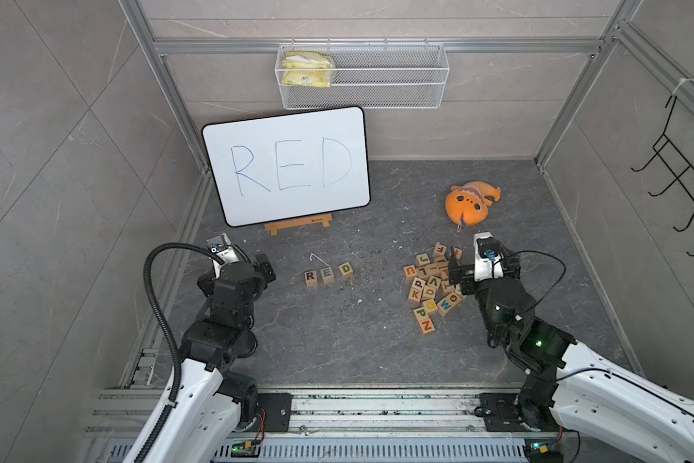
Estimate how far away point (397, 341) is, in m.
0.851
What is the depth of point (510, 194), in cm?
114.5
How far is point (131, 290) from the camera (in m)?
0.894
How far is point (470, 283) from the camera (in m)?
0.698
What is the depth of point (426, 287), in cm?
91.0
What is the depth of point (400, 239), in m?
1.033
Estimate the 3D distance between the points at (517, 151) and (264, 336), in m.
1.019
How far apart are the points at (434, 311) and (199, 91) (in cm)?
91.9
